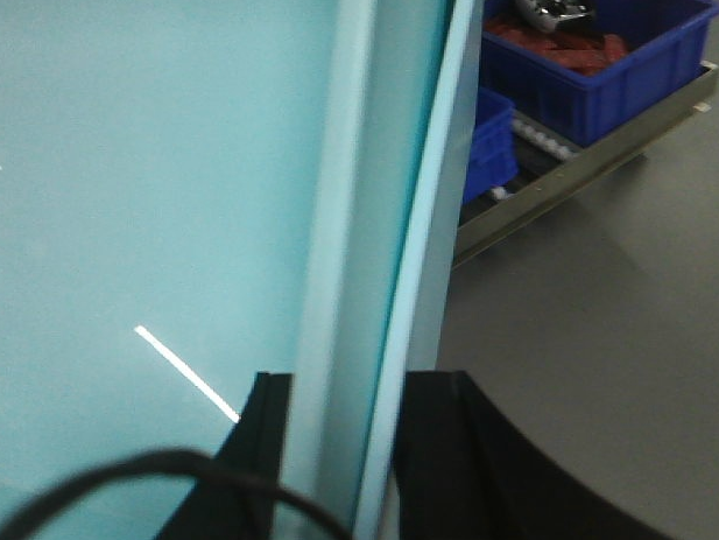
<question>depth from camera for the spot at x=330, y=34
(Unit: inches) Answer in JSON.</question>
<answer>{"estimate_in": 7.7}</answer>
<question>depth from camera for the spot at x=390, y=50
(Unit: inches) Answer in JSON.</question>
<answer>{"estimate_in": 4.4}</answer>
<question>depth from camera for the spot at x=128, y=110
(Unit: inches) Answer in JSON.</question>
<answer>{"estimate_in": 8.3}</answer>
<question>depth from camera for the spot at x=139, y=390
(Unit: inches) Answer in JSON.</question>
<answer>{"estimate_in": 8.4}</answer>
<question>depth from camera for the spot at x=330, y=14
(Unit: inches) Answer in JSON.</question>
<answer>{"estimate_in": 7.7}</answer>
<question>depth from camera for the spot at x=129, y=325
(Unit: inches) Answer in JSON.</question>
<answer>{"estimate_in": 8.3}</answer>
